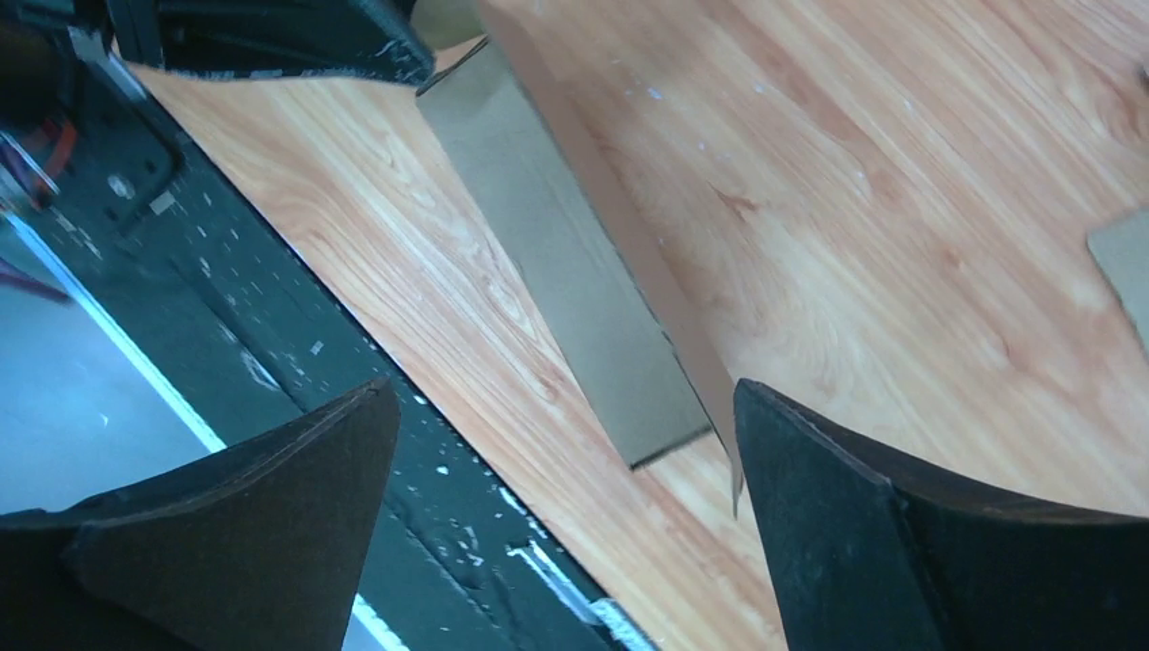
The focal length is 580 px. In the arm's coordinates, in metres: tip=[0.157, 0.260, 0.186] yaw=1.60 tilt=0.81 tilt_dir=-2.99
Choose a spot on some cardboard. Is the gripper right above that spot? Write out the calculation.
Cardboard: pixel (544, 186)
Going straight down, the gripper lands at: (582, 354)
Offset right in the picture ≈ -0.012 m
Offset up in the picture ≈ 0.063 m
Picture right, in the arm's axes = (cos(yaw), sin(yaw)) = (cos(1.60), sin(1.60)) = (-0.029, 1.000)
Picture up, in the arm's axes = (-sin(yaw), cos(yaw)) = (-1.000, -0.029)
Move = offset right × picture right + offset up × picture up = -0.012 × (-0.029, 1.000) + 0.063 × (-1.000, -0.029) = (-0.063, -0.014) m
Target = tip + move = (0.157, 0.260) + (-0.063, -0.014) = (0.094, 0.246) m
Length of the move = √((-0.063)² + (-0.014)²) = 0.065 m
Lined up (within 0.02 m)? 0.065 ≥ 0.02, so no
